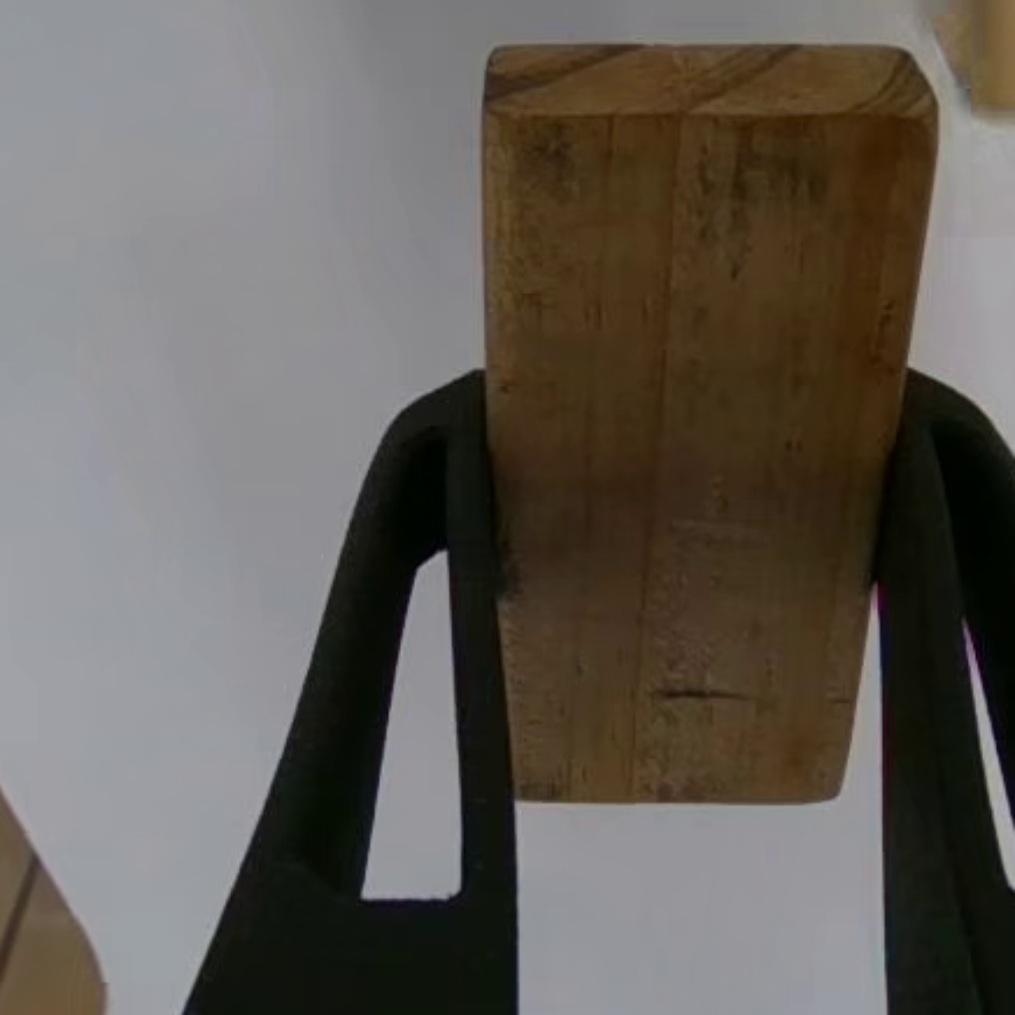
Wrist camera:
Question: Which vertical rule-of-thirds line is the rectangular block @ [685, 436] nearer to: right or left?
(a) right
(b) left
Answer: a

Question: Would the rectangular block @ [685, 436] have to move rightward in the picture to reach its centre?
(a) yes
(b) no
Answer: b

